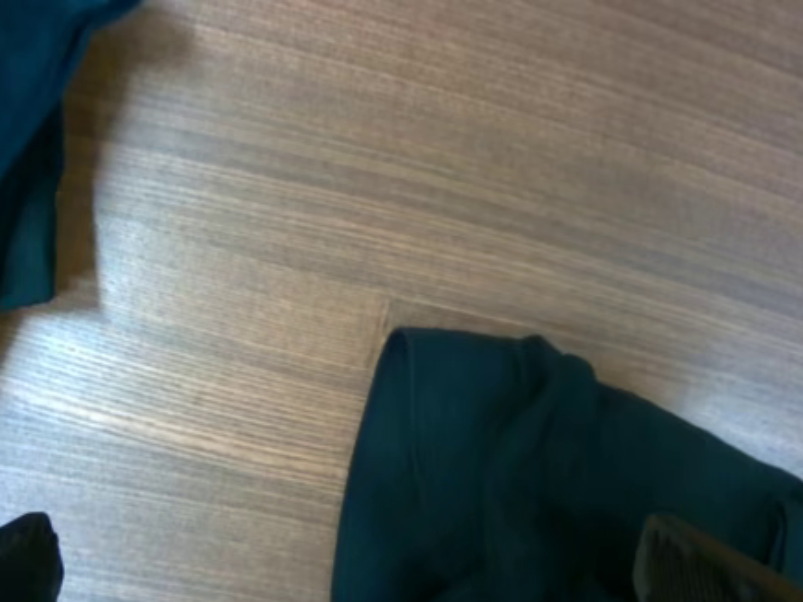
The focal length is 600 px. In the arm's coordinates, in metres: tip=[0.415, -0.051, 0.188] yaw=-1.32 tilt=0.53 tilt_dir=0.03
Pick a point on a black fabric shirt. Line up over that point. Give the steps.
Black fabric shirt: pixel (522, 461)
Where the gripper would land: (297, 427)
Gap right in the picture: about 0.112 m
Gap up in the picture: about -0.016 m
Picture right, in the arm's axes = (cos(yaw), sin(yaw)) = (cos(-1.32), sin(-1.32)) = (0.248, -0.969)
Picture up, in the arm's axes = (-sin(yaw), cos(yaw)) = (0.969, 0.248)
Move = gap right * picture right + gap up * picture up = 0.112 * (0.248, -0.969) + (-0.016) * (0.969, 0.248) = (0.012, -0.112) m
Target = tip + move = (0.415, -0.051) + (0.012, -0.112) = (0.427, -0.163) m
Length of the move = sqrt(0.012^2 + (-0.112)^2) = 0.113 m
Lined up before moving (within 0.02 m)? 0.113 >= 0.02, so no
